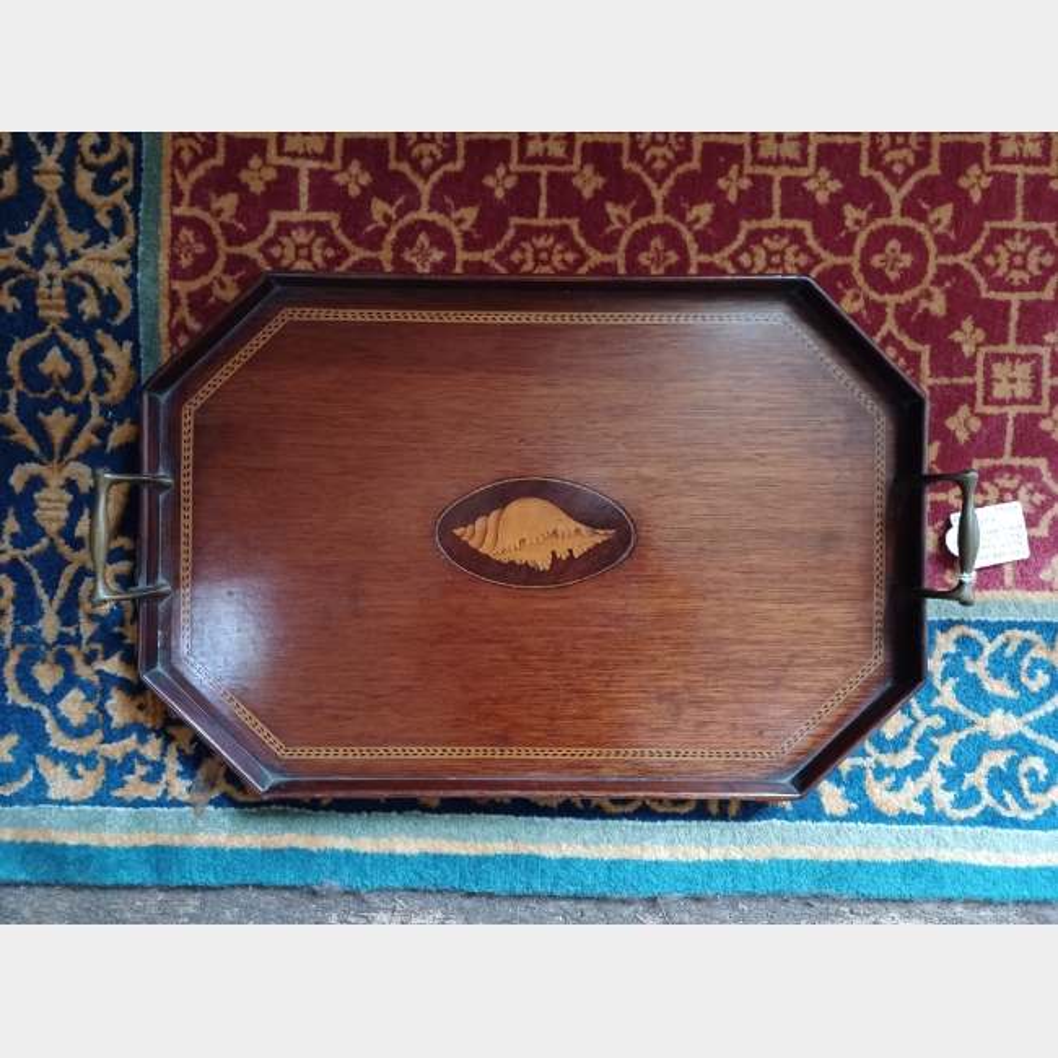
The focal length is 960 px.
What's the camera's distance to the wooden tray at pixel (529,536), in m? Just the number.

0.684

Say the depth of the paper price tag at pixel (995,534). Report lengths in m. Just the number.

0.753

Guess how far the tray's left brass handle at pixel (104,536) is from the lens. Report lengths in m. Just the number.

0.640

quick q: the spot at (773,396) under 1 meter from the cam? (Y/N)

Y

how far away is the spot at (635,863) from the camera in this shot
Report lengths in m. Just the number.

0.748

